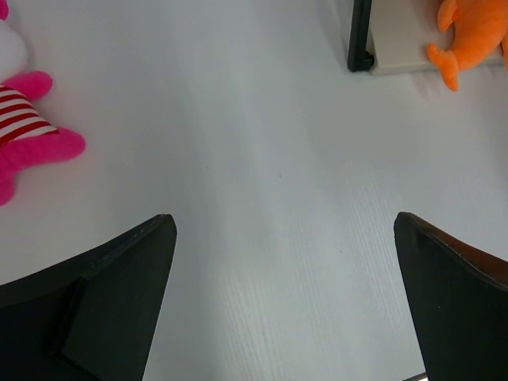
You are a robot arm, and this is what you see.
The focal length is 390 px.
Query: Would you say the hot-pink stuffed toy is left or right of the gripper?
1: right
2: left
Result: 2
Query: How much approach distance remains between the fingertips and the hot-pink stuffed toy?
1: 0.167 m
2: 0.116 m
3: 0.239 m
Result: 1
